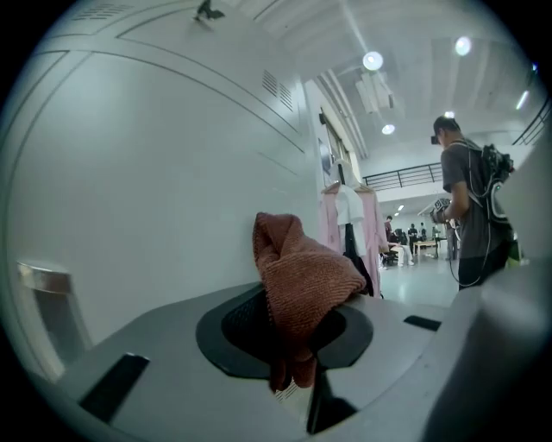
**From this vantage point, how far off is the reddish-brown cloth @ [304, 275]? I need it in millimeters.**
77

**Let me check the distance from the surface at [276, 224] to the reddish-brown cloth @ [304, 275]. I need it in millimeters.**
47

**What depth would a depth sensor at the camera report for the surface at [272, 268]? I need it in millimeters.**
83

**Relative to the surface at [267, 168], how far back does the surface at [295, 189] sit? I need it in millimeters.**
31

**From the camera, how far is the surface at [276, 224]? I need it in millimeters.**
107

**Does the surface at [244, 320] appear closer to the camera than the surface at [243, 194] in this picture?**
yes

